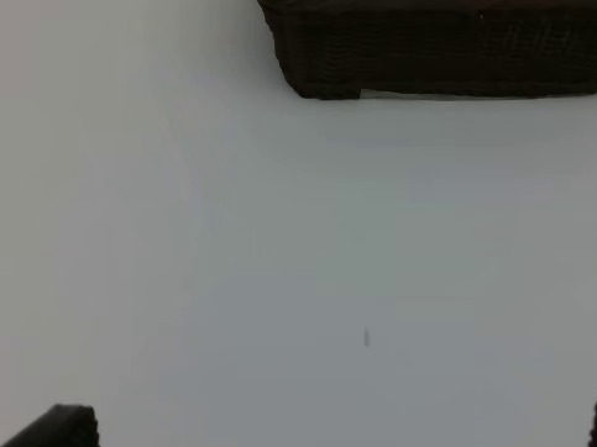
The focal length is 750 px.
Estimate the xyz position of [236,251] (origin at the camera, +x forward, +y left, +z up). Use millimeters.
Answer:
(444, 37, -16)

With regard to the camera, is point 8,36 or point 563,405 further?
point 8,36

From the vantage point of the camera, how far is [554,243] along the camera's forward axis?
45.1cm

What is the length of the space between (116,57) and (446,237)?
0.269 m

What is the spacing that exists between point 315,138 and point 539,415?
0.744 ft

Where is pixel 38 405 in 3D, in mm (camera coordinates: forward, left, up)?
(382, 130, -92)

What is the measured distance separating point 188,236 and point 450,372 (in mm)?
172

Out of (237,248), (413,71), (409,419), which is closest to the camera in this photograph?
(409,419)

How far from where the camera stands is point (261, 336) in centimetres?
40.9

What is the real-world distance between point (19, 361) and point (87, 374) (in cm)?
3.6

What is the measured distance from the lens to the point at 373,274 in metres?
0.436

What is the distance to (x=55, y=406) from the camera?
381 millimetres

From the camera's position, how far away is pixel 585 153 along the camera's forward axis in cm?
49.9

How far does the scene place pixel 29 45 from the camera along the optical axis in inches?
21.62

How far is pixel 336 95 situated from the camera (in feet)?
1.724

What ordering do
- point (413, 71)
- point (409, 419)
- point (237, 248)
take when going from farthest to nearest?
point (413, 71) → point (237, 248) → point (409, 419)

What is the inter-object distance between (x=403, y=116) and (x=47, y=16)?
274 millimetres

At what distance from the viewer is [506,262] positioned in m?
0.443

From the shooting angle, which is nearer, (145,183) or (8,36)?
(145,183)

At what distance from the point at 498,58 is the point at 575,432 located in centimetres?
24.6

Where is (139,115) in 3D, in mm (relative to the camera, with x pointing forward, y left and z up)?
(511, 107, 72)

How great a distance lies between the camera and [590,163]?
1.619 feet

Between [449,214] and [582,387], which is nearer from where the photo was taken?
[582,387]
